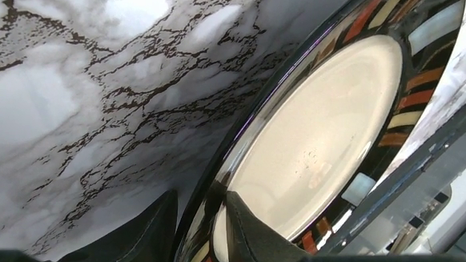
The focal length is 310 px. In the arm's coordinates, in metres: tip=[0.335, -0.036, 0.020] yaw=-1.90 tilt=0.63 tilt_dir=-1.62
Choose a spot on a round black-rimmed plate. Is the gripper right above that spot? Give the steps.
Round black-rimmed plate: at (411, 9)
Going straight down, the gripper lands at: (198, 197)
Gap right in the picture ≈ 0.109 m
Gap up in the picture ≈ 0.070 m
Picture right, in the arm's axes = (cos(yaw), sin(yaw)) = (cos(-1.90), sin(-1.90)) = (-0.323, -0.946)
Picture up, in the arm's axes = (-sin(yaw), cos(yaw)) = (0.946, -0.323)
Move = gap right · picture right + gap up · picture up = 0.109 · (-0.323, -0.946) + 0.070 · (0.946, -0.323) = (0.031, -0.126) m
Goal = tip + move = (0.335, -0.036) + (0.031, -0.126) = (0.366, -0.162) m
Distance to move = √(0.031² + (-0.126)²) = 0.130 m
Lined up (within 0.02 m)? 0.130 ≥ 0.02, so no
